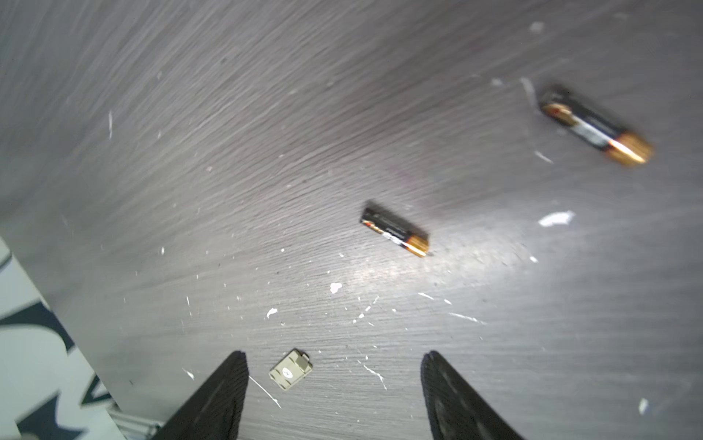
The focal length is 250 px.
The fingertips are 8.3 centimetres off the table.
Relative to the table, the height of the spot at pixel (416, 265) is 0.0 centimetres.
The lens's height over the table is 14.7 centimetres.
